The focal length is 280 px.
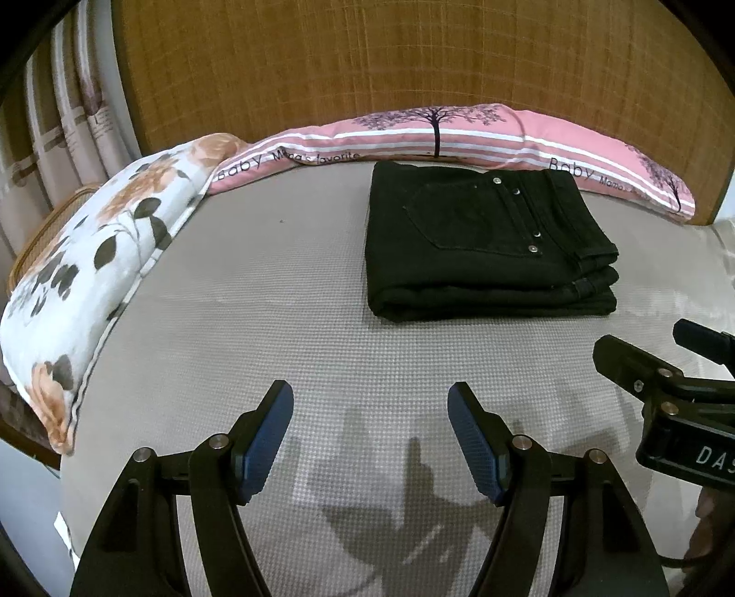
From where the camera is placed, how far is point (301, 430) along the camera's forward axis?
17.9 centimetres

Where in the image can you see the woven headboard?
(367, 60)

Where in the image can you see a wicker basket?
(42,234)

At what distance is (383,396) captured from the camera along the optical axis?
0.19m

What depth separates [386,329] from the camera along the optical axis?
22.6 cm

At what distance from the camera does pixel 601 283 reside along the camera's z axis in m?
0.20

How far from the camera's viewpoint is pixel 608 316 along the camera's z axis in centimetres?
21.1

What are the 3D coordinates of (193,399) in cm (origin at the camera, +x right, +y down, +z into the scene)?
(-14.6, 7.5, 19.5)

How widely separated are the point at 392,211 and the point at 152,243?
339 millimetres

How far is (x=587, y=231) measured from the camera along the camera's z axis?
8.59 inches

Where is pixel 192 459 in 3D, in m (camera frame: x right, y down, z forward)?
(-0.051, 0.044, 0.062)

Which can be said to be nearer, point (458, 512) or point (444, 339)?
point (458, 512)

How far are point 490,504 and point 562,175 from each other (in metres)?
0.35

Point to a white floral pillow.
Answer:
(92,256)

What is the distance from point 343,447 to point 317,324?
10.4cm

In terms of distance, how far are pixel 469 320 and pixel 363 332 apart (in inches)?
3.48

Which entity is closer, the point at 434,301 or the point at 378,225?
the point at 434,301

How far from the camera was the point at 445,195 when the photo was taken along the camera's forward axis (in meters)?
0.28

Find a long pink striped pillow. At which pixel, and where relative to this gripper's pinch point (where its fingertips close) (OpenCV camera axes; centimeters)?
[460,137], offset (14.0, -29.7, 22.7)

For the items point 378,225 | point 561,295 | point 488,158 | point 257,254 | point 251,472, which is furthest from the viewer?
point 488,158

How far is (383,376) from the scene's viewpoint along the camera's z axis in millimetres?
200

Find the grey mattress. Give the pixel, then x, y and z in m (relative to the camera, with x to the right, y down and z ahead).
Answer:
(257, 302), at (-0.105, -0.006, 0.253)
